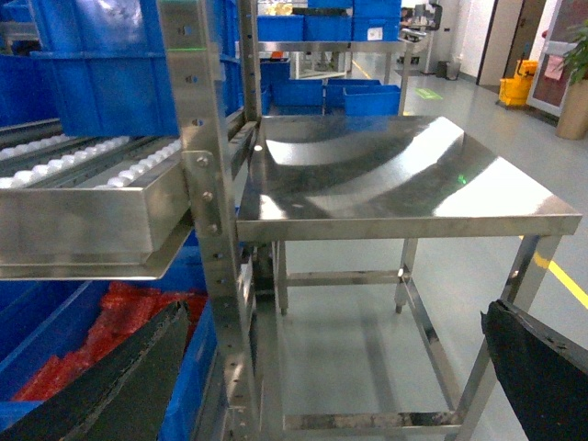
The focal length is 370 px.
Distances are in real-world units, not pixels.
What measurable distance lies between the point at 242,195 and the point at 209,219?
0.144 meters

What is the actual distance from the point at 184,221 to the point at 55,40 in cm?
56.2

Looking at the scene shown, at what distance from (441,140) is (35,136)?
0.946 meters

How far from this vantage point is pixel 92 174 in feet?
2.147

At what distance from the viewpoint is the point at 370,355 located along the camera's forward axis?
1.312m

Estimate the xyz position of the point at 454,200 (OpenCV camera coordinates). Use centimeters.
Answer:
(25.9, -4.7, 62.2)

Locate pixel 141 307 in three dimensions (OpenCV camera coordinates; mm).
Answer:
(-405, 201, 938)

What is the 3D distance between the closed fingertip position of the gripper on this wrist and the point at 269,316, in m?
0.611

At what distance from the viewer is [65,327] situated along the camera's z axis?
0.834 metres

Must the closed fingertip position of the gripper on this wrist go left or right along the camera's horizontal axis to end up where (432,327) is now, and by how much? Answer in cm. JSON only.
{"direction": "right", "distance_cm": 40.9}

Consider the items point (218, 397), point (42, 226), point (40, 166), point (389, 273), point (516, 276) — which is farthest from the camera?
point (389, 273)

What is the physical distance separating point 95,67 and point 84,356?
0.609m

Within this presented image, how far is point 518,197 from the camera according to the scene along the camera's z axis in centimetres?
62.7

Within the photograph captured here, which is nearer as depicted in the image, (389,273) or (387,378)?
(387,378)

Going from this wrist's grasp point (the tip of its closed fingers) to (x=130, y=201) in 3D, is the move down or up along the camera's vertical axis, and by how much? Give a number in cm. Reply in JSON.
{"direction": "up", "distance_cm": 4.8}

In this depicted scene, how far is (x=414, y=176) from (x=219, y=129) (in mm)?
414

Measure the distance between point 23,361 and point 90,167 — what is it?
15.82 inches

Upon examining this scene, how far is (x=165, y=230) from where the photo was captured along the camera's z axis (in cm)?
40.3

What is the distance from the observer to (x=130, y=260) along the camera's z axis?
1.275 ft

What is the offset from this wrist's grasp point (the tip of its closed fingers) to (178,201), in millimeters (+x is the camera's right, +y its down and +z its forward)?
(-156, -55, 344)

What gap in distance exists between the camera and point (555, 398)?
7.7 cm

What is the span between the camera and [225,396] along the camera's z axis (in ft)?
2.573

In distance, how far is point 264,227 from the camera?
563 millimetres

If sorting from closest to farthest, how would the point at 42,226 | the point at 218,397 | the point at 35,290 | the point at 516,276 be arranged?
1. the point at 42,226
2. the point at 516,276
3. the point at 218,397
4. the point at 35,290

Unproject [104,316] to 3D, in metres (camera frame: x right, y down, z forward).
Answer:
(-0.489, 0.220, 0.919)

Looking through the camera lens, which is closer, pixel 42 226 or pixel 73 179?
pixel 42 226

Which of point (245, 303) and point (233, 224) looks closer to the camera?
point (233, 224)
